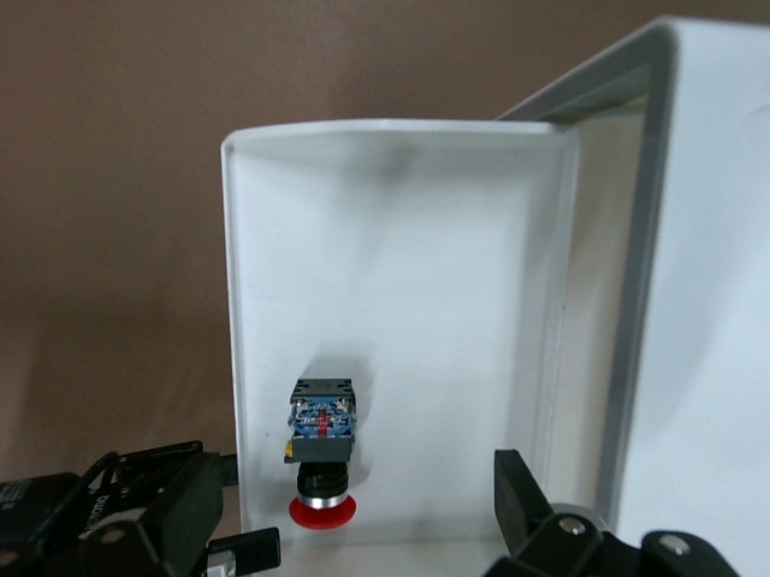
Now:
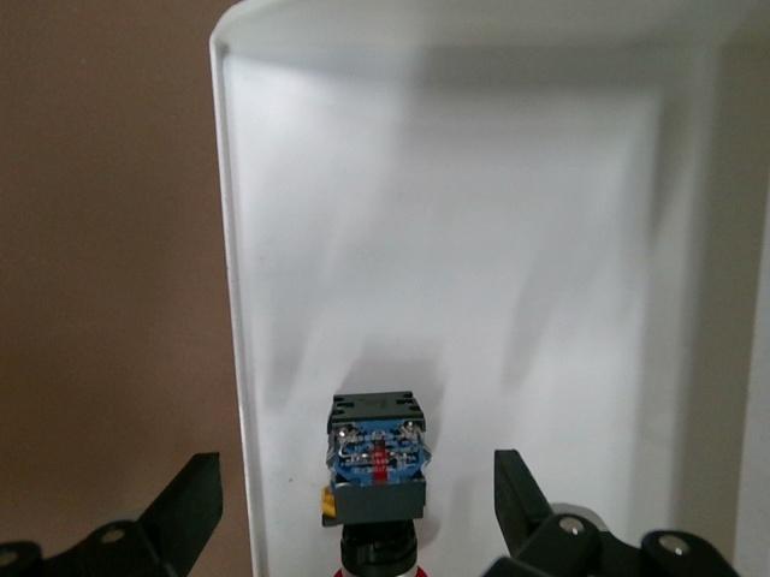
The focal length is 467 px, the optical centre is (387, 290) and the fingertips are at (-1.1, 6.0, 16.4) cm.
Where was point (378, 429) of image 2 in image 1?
[322, 402]
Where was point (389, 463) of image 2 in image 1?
[328, 424]
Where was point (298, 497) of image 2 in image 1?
[272, 445]
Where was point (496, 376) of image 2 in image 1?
[411, 370]
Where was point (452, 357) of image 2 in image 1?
[381, 356]
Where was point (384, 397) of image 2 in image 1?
[330, 382]
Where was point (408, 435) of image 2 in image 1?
[341, 407]
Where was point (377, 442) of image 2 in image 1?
[320, 411]
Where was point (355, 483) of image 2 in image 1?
[306, 436]
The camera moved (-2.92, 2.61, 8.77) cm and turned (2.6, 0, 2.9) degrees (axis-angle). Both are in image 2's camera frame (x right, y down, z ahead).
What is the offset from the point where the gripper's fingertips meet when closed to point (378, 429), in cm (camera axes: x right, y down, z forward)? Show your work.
Same point in image 1: (322, 402)
Lens distortion: small
Without the rotation = (322, 402) rotated by (-2.6, 0, -2.9) degrees = (328, 428)
Disparity in x = 328 − 378 = -50 px
Pixels from centre = 328 − 387 = -59 px
Depth = (focal length × move right − pixels from centre × move ahead) / disparity = (467 × (-2.92) − (-59) × 8.77) / (-50) = (-1363.64 − (-517.43)) / (-50) = -846.21 / (-50) = 16.9 cm
Right of the camera = (x − centre x) × depth / focal length = (378 − 387) × 16.9 / 467 = -0.3 cm
Down from the camera = (y − centre y) × depth / focal length = (429 − 290) × 16.9 / 467 = 5.0 cm
Offset = (right, down, depth) − fingertips = (-0.3, 5.0, 16.9) − (-1.1, 6.0, 16.4) = (0.8, -1.0, 0.5) cm
Between the fingers? maybe
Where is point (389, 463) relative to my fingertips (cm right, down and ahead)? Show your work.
Same point in image 1: (328, 424)
Lens distortion: small
Without the rotation = (328, 424) rotated by (-2.6, 0, -2.9) degrees = (335, 450)
Disparity in x = 335 − 389 = -54 px
Pixels from centre = 335 − 387 = -52 px
Depth = (focal length × move right − pixels from centre × move ahead) / disparity = (467 × (-2.92) − (-52) × 8.77) / (-54) = (-1363.64 − (-456.04)) / (-54) = -907.6 / (-54) = 16.8 cm
Right of the camera = (x − centre x) × depth / focal length = (389 − 387) × 16.8 / 467 = 0.1 cm
Down from the camera = (y − centre y) × depth / focal length = (463 − 290) × 16.8 / 467 = 6.2 cm
Offset = (right, down, depth) − fingertips = (0.1, 6.2, 16.8) − (-1.1, 6.0, 16.4) = (1.2, 0.2, 0.4) cm
Between the fingers? yes
